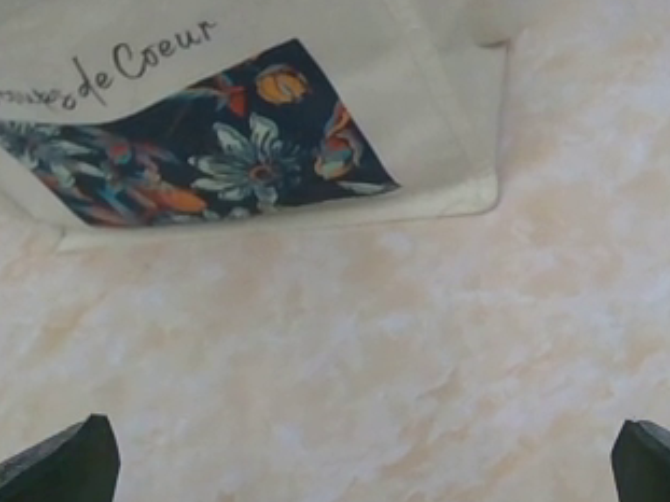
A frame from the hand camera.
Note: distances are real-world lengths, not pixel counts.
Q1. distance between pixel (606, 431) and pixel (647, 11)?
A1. Somewhere around 29.0 centimeters.

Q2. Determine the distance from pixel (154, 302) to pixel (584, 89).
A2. About 31.3 centimeters, straight-line.

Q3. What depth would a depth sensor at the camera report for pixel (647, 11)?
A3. About 54.5 centimeters from the camera.

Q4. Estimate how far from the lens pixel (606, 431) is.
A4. About 40.1 centimeters.

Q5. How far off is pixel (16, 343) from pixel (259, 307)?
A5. roughly 19.5 centimeters

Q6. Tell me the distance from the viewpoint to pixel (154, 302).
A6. The depth is 57.5 centimeters.

